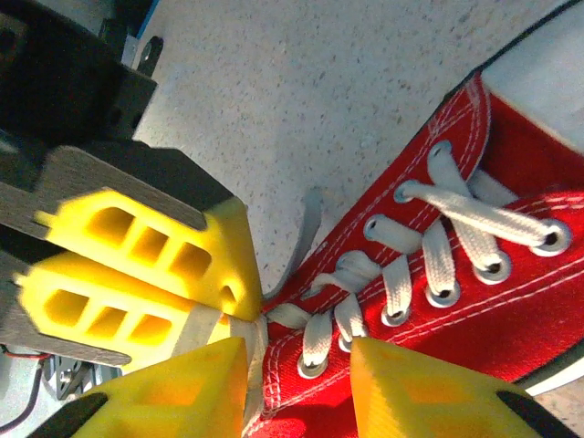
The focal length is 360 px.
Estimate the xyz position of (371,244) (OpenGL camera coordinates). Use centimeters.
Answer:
(2.6, -0.7, -11.9)

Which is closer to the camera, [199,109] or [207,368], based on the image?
[207,368]

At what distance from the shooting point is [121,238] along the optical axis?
3.75 inches

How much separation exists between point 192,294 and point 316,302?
0.04m

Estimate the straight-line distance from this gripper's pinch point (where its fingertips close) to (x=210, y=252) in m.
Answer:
0.04

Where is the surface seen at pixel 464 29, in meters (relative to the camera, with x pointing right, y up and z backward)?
(0.080, 0.091, -0.167)

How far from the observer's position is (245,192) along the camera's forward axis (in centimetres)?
25.2

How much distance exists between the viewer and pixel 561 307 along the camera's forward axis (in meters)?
0.09

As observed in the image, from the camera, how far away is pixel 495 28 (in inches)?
6.16

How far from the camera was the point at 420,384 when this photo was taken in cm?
6.9

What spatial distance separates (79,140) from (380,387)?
111 millimetres

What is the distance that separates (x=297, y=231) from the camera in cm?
21.0

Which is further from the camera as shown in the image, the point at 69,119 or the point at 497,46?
the point at 497,46

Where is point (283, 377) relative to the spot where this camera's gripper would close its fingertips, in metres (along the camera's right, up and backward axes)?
(-0.005, -0.014, -0.019)

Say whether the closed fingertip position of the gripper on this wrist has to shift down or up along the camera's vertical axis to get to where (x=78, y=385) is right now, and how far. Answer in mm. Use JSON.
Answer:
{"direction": "down", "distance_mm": 137}

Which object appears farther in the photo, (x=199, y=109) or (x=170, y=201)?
(x=199, y=109)

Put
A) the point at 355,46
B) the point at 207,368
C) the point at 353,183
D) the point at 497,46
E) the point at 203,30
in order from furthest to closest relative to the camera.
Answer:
the point at 203,30
the point at 355,46
the point at 353,183
the point at 497,46
the point at 207,368

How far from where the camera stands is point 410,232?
111 mm

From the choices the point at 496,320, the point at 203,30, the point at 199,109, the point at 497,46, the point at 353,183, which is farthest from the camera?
the point at 203,30

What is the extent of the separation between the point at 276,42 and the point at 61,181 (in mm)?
229

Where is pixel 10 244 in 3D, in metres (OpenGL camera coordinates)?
(-0.073, -0.006, -0.091)

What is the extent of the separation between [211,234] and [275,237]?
126 millimetres

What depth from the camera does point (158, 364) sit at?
0.07 meters

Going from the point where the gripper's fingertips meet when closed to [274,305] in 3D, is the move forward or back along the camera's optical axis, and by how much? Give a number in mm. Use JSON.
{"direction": "forward", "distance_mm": 30}

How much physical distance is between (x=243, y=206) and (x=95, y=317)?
2.12 inches

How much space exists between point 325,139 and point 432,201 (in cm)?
11.5

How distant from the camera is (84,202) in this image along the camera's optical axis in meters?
0.09
